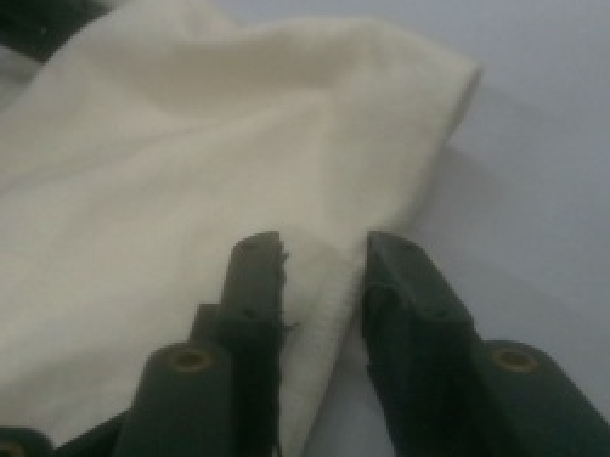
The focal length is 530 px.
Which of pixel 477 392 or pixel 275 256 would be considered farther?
pixel 275 256

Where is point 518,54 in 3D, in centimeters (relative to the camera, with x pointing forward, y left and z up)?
(14.3, -5.6, 4.6)

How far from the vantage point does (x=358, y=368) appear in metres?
0.098

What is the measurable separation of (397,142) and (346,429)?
0.060 meters

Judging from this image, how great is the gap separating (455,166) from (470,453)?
7.9cm

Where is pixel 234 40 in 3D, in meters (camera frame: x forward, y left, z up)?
(0.115, 0.015, 0.041)

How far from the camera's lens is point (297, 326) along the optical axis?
8.9 cm

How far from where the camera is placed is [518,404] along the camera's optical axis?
0.064 m

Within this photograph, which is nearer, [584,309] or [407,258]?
[407,258]

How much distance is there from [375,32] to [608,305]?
0.242 ft

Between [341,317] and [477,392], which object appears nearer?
[477,392]

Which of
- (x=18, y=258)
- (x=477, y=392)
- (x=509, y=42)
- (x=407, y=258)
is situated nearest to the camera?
(x=477, y=392)

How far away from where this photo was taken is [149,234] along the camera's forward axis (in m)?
0.106

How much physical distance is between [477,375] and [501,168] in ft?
0.240

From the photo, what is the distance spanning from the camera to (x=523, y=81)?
0.139 meters

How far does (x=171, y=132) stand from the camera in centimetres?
12.4

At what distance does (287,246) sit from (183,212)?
0.025 meters

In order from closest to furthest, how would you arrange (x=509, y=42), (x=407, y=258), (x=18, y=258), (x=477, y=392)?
(x=477, y=392), (x=407, y=258), (x=18, y=258), (x=509, y=42)

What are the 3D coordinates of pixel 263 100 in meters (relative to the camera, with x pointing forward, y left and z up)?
(0.116, 0.009, 0.028)

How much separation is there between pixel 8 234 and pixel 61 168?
0.84 inches

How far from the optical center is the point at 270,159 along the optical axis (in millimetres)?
106

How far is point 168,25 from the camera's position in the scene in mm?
124

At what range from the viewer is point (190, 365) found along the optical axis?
0.223 ft
